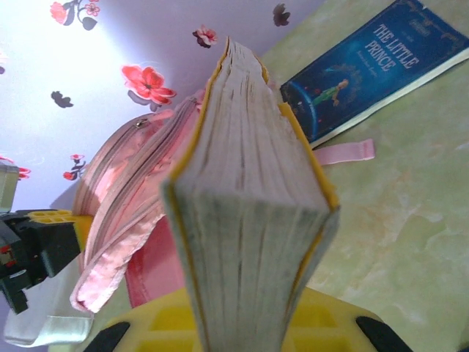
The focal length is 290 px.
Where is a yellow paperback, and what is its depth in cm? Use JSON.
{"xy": [249, 220], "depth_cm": 4.9}
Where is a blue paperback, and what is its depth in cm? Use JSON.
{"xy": [366, 73], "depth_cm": 36.9}
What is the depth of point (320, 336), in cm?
5.8
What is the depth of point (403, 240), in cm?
28.1
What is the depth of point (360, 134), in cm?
35.6
